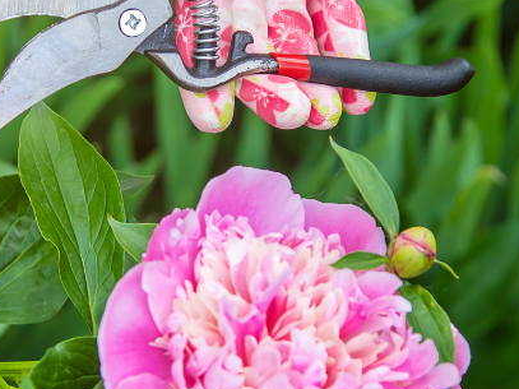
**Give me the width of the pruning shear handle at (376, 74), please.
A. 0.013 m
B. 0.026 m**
A

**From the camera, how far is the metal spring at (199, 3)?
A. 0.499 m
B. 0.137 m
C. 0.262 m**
A

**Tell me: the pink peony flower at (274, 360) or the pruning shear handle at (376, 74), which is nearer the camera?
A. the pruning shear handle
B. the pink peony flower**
B

